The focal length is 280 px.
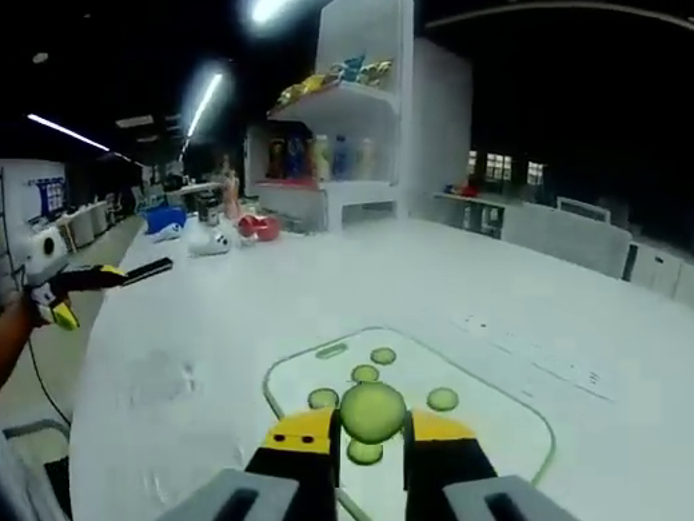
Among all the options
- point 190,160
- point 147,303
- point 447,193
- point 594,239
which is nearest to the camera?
point 147,303

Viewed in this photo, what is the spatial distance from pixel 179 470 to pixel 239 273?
1.569 ft

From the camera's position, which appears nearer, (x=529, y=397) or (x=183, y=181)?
(x=529, y=397)

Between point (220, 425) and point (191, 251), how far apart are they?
62.4cm

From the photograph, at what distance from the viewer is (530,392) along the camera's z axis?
248mm

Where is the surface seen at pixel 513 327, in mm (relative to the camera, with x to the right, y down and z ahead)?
(260, 105, 379)

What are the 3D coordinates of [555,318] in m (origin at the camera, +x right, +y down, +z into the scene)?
(0.369, 0.101, 0.393)

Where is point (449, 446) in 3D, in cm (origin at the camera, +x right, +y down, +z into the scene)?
(3.2, 6.1, 7.3)

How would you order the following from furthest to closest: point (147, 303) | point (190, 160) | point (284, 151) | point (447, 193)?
point (190, 160), point (447, 193), point (284, 151), point (147, 303)

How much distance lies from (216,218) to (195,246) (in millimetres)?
436

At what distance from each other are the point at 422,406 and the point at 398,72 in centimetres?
116.5

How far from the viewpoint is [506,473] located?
6.15 inches

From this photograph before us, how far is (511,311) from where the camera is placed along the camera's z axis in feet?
1.40

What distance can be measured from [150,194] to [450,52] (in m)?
6.45

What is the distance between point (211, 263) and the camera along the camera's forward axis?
664 mm

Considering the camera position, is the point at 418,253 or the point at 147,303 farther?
the point at 418,253

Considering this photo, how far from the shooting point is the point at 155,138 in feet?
16.26

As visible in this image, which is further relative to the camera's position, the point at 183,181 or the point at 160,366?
the point at 183,181

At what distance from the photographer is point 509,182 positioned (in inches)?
123.21

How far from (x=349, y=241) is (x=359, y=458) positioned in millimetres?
690

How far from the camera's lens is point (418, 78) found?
2423mm

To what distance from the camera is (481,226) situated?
2517mm

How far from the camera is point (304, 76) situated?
373.4 cm
